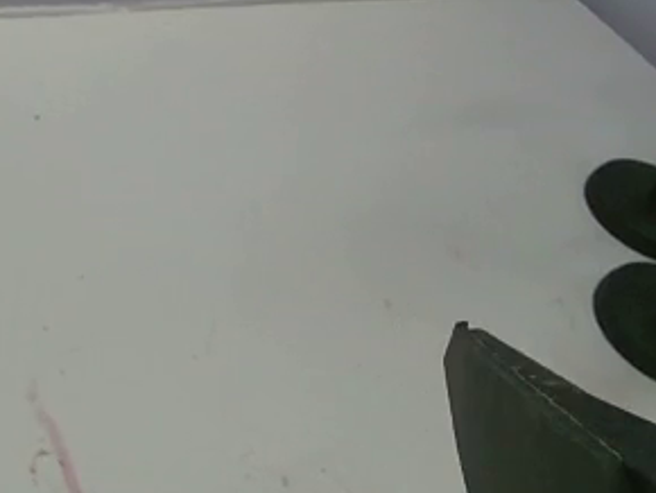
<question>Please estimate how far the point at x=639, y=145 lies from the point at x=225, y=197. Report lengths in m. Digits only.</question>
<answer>0.414</answer>
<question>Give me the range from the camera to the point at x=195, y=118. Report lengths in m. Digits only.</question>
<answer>0.665</answer>
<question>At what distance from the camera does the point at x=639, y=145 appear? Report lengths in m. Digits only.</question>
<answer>0.829</answer>
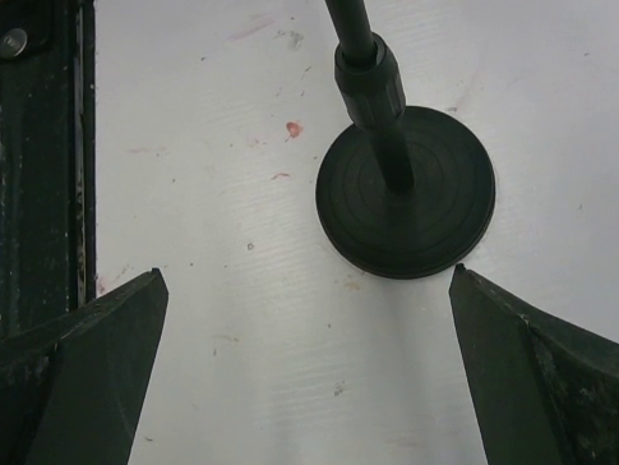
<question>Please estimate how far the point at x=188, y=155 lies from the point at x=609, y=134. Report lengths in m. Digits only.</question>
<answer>0.277</answer>
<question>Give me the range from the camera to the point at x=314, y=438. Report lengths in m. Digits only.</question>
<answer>0.290</answer>
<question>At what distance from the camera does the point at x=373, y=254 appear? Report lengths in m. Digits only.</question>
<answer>0.298</answer>
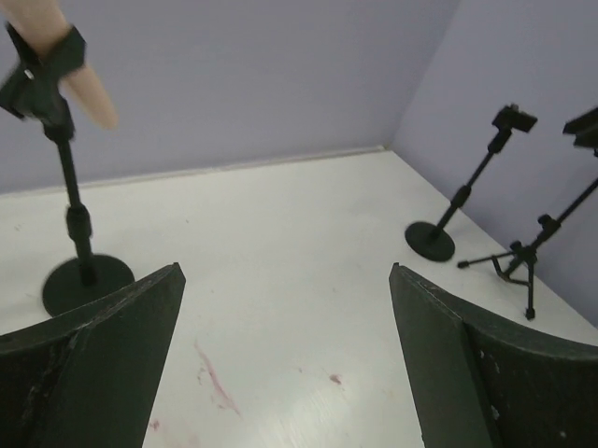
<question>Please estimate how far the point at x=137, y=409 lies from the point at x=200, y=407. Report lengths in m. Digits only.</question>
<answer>0.357</answer>
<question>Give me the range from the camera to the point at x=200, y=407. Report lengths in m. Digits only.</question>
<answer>0.423</answer>
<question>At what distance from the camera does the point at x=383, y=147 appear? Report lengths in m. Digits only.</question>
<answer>1.056</answer>
